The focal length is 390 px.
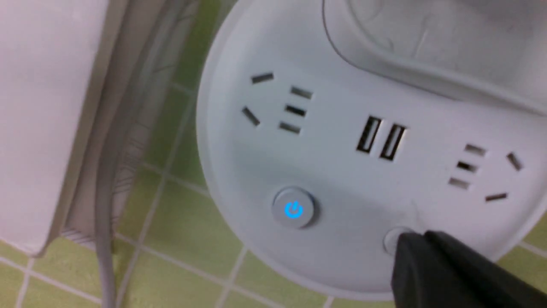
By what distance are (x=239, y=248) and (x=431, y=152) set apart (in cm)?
9.9

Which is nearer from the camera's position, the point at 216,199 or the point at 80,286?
the point at 216,199

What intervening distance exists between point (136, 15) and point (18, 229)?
0.300ft

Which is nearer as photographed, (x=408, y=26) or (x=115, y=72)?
(x=408, y=26)

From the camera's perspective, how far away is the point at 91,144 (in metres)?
0.158

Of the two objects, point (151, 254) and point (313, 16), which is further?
point (151, 254)

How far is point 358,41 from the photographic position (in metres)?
0.126

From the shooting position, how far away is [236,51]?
0.132 metres

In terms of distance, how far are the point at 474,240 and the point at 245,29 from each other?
0.368ft

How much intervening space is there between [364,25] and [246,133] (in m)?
0.054

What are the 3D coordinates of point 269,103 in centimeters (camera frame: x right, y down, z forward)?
(-0.4, -2.0, 13.5)

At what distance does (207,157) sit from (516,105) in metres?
0.108

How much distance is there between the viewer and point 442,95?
129mm

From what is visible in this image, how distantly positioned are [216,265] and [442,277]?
0.419 feet

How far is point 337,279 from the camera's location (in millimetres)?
154

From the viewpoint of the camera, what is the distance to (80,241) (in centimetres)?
18.7

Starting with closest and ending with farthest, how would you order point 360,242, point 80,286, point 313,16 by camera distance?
1. point 313,16
2. point 360,242
3. point 80,286

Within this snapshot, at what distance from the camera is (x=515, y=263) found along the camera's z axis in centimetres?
17.7

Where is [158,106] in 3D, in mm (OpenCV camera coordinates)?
(-53, -24, 169)

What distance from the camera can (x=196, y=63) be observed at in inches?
6.47

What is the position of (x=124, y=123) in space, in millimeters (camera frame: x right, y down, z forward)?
(-66, -16, 163)

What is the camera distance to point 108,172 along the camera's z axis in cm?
16.8

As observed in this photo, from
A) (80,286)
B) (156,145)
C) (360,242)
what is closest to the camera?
(360,242)
